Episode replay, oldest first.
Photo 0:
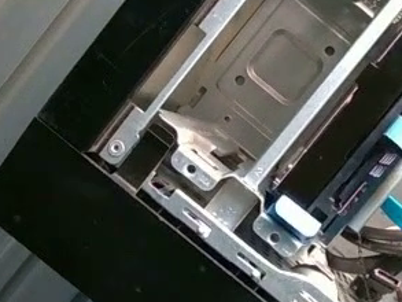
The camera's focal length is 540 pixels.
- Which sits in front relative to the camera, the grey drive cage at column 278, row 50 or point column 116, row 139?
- Point column 116, row 139.
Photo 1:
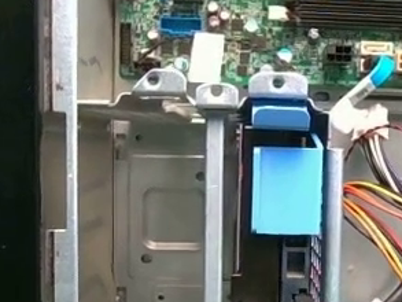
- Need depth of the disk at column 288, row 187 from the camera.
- Around 16.1 cm.
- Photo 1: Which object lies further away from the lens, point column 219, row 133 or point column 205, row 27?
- Point column 205, row 27.
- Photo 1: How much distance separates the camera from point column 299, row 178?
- Around 16.1 cm.
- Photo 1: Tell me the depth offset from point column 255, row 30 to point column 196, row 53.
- Around -5.3 cm.
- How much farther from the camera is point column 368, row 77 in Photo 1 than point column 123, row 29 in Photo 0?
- 8.1 cm.
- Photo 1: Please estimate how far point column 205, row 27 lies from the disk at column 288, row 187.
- Around 16.3 cm.
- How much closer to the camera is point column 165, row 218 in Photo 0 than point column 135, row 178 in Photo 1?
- 14.4 cm.
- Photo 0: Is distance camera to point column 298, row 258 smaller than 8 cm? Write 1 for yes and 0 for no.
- 0
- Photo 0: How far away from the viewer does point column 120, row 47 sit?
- Around 17.1 cm.
